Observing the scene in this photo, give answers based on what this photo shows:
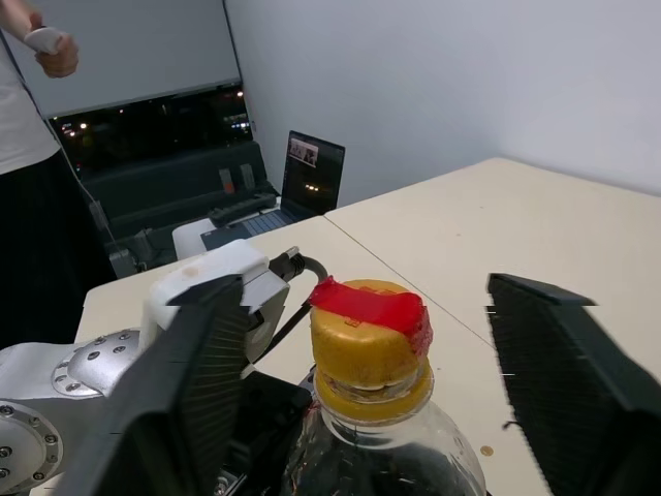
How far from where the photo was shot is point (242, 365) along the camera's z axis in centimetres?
8.7

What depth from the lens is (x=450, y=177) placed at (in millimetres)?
759

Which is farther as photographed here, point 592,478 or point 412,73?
point 412,73

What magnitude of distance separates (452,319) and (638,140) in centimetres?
39.4

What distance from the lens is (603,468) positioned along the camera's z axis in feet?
0.204

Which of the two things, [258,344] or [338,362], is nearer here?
[338,362]

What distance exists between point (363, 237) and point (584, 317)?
0.533m

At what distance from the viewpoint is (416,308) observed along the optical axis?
93 mm

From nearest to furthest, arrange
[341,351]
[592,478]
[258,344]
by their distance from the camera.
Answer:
[592,478] → [341,351] → [258,344]

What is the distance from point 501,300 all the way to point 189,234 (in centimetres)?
107.7

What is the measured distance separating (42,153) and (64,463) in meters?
0.845

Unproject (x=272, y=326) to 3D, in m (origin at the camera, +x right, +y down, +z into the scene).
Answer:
(-0.022, 0.031, 0.162)

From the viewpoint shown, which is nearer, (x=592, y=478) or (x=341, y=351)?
(x=592, y=478)

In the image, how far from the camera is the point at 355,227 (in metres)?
0.643

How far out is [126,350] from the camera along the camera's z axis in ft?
0.697

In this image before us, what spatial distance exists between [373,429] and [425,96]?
92.9cm

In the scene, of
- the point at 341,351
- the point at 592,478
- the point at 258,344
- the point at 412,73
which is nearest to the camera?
the point at 592,478

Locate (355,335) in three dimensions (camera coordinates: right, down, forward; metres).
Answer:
(0.006, 0.018, 0.087)

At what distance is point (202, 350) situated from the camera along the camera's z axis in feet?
0.230

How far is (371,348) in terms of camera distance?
86mm

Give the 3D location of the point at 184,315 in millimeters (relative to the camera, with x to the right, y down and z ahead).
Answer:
(-28, 13, 79)

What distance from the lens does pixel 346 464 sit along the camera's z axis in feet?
0.332
